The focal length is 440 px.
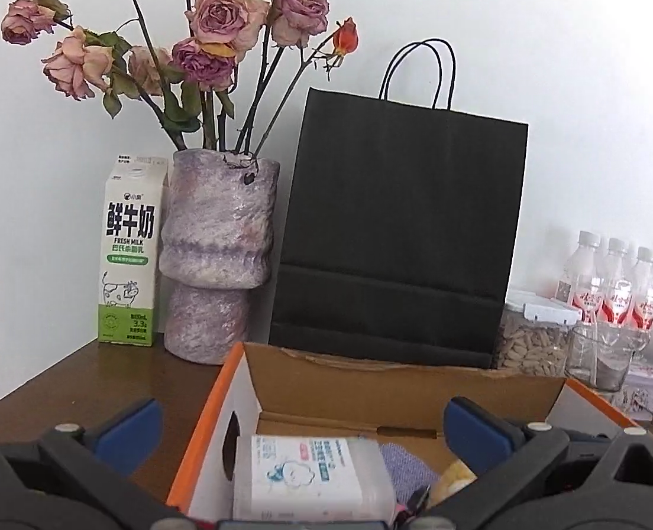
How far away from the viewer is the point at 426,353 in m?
0.485

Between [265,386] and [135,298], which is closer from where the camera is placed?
[265,386]

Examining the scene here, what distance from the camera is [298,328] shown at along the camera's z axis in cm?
48.7

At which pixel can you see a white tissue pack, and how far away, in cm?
[311,478], 21.0 cm

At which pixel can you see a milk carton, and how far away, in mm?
(128, 250), 495 mm

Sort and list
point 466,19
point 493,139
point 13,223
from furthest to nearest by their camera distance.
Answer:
point 13,223, point 466,19, point 493,139

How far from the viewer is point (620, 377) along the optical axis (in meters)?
0.435

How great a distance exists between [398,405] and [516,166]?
0.941 feet

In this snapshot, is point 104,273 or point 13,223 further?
point 13,223

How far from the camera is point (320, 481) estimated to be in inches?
8.20

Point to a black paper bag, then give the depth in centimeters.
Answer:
(399,233), 47.9 centimeters

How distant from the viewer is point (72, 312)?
60.8cm

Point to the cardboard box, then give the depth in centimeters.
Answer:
(402,387), 38.6 centimeters

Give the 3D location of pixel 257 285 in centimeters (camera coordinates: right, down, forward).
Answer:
(-7.8, 2.3, 49.9)

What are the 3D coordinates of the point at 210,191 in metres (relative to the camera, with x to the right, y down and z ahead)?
(-0.123, -0.079, 0.458)

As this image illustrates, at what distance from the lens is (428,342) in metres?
0.486

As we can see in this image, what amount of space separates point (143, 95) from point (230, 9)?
15.0cm

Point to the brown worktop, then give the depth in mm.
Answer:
(71,399), 349 mm

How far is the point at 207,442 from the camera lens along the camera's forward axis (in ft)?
0.708

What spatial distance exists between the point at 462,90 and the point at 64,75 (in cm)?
49.3

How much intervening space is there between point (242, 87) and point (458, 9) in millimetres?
333

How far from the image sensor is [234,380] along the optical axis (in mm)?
317
